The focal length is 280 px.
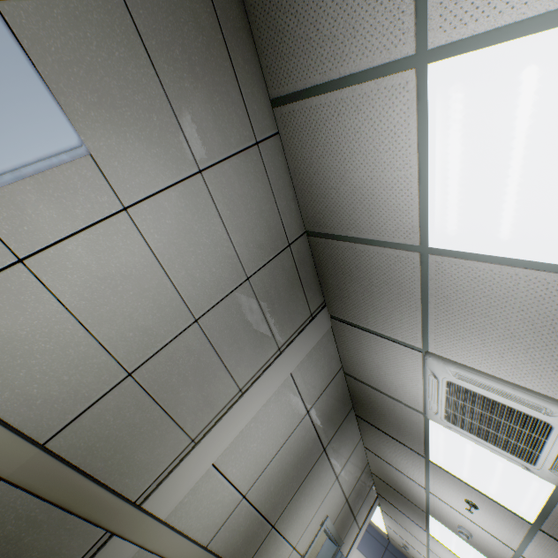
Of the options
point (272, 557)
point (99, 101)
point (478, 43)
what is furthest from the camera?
point (272, 557)

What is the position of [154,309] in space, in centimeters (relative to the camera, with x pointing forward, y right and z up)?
(168, -74, -18)

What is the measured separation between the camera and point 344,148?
68.5 inches

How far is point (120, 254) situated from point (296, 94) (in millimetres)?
1417

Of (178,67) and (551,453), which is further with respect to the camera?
(551,453)

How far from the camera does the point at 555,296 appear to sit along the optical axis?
1442mm

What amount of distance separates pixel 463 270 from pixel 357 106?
44.5 inches

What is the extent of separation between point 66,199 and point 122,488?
69.2 inches

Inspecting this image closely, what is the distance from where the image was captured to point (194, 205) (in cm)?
171

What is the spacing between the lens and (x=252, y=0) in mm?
1584

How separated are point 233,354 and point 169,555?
1.57 m

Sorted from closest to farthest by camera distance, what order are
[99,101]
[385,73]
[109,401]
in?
[99,101], [385,73], [109,401]

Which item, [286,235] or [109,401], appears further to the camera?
[286,235]

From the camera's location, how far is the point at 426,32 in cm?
119

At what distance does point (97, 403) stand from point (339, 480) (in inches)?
161

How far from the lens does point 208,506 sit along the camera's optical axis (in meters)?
2.39

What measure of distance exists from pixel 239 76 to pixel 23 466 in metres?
2.38

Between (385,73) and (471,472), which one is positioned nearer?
(385,73)

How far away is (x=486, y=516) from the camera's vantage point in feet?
10.8

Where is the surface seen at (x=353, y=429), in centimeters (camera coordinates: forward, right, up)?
(423, 112, -225)

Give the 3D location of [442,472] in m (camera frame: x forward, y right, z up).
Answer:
(3.37, 1.95, -2.30)

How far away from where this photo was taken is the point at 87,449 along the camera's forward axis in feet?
5.21

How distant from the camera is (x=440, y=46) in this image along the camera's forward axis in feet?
3.89
